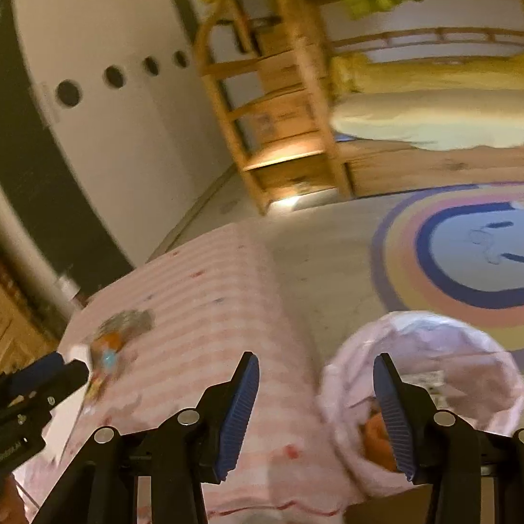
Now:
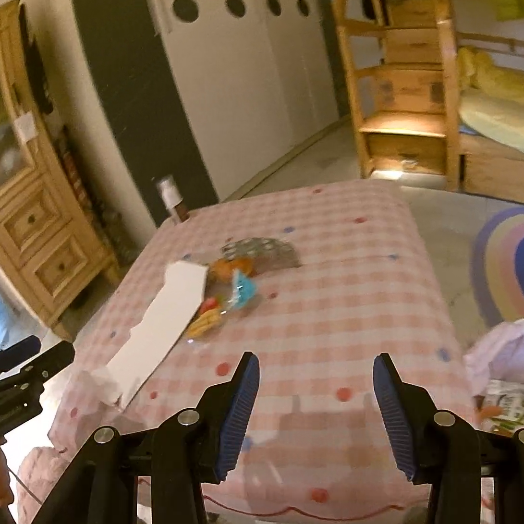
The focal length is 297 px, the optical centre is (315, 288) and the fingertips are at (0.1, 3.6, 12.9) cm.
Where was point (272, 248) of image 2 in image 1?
[129, 319]
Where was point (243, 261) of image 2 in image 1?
[111, 336]
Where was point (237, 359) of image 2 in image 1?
[113, 413]
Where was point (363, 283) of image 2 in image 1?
[193, 330]
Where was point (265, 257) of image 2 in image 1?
[126, 328]
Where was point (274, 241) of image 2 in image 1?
[133, 313]
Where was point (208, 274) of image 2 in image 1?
[91, 351]
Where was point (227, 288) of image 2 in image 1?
[101, 361]
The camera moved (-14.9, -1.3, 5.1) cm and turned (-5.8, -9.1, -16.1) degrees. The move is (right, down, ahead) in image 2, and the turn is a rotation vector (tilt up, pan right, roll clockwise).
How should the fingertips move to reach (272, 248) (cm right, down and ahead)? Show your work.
Match in image 1: (129, 319)
Lens distortion: too large to triangulate
Depth by eye: about 34.9 cm
Right of the camera: about -5.2 cm
Down from the camera: about -4.8 cm
Offset = (right, down, depth) - fingertips = (-5.2, -4.8, 34.9) - (0.1, 3.6, 12.9) = (-5.3, -8.4, 22.0) cm
Would the fingertips close on that exact spot? no
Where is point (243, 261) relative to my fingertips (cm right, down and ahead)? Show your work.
Match in image 1: (111, 336)
Lens distortion: too large to triangulate
Depth by eye: about 33.3 cm
Right of the camera: about -8.3 cm
Down from the camera: about -3.0 cm
Offset = (right, down, depth) - fingertips = (-8.3, -3.0, 33.3) - (0.1, 3.6, 12.9) = (-8.4, -6.6, 20.4) cm
Would the fingertips close on that exact spot? no
